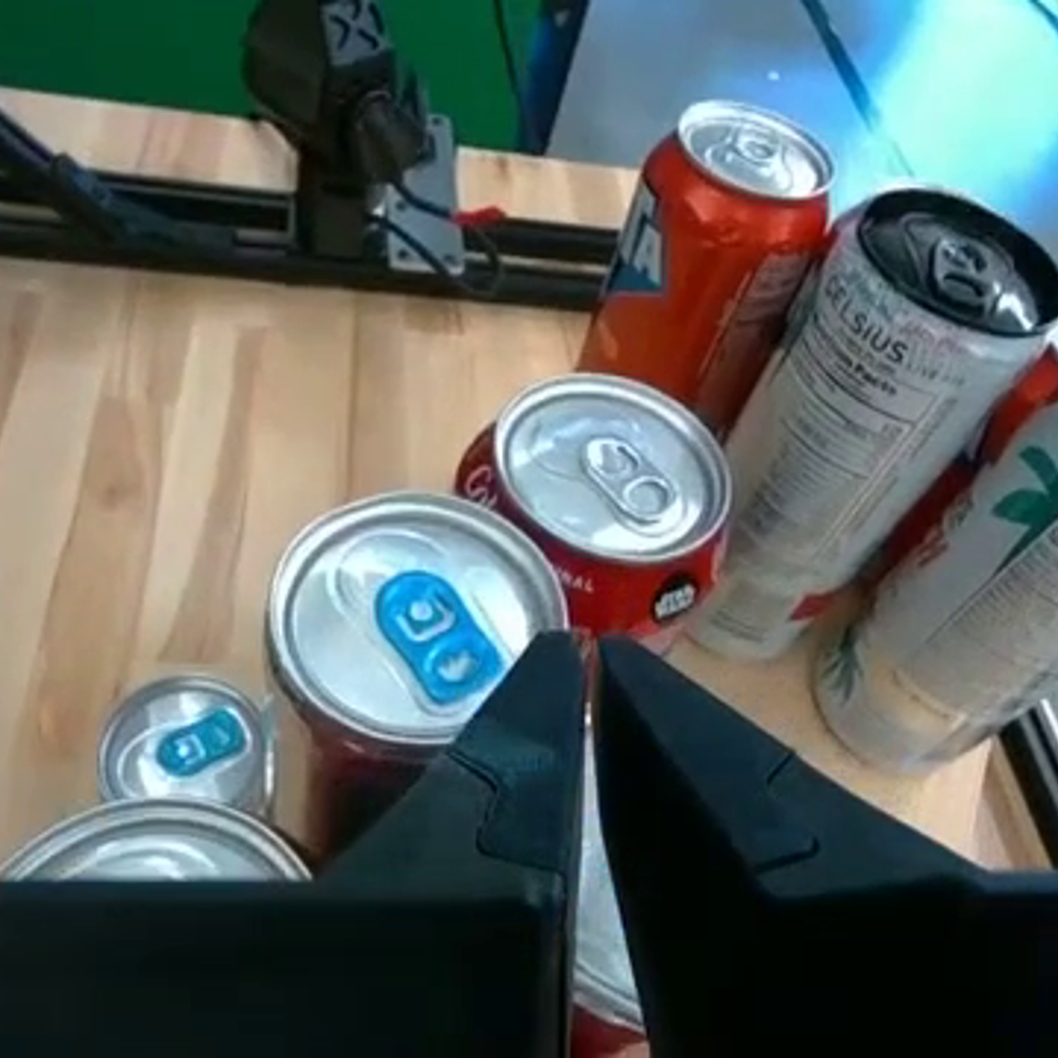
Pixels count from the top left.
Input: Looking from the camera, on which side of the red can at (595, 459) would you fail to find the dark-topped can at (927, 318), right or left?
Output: left
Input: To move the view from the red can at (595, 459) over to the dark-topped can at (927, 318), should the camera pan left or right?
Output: right
